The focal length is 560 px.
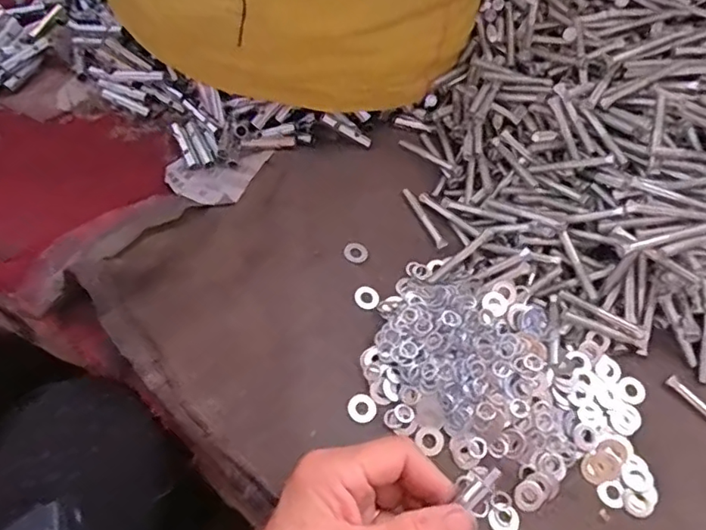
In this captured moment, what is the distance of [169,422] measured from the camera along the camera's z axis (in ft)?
1.113

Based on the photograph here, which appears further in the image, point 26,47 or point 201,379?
point 26,47

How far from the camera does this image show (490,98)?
435 millimetres

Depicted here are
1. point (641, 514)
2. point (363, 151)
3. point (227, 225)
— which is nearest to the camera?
point (641, 514)

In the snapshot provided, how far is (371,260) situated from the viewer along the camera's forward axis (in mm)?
397

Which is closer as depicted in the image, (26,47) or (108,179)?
(108,179)

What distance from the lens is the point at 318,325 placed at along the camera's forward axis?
36.6 centimetres

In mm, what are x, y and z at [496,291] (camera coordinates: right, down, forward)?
(95, 17, 371)

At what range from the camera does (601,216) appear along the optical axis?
14.99 inches

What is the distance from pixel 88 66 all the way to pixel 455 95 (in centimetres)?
31.7

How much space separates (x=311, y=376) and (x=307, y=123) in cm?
21.6

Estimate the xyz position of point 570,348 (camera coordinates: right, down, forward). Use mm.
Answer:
(142, 55, 365)

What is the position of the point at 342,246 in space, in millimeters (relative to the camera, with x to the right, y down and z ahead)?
(-8, -13, 399)

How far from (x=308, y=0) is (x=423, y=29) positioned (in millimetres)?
86

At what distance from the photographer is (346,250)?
0.398 m

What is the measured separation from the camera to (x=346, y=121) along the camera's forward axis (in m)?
0.451

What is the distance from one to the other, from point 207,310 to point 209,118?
7.13 inches

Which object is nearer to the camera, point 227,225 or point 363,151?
point 227,225

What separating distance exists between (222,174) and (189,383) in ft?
0.564

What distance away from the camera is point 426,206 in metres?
0.420

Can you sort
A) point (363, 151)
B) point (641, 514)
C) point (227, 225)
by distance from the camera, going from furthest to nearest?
point (363, 151) → point (227, 225) → point (641, 514)

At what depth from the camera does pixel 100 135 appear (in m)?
0.449

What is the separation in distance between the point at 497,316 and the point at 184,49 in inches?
12.33
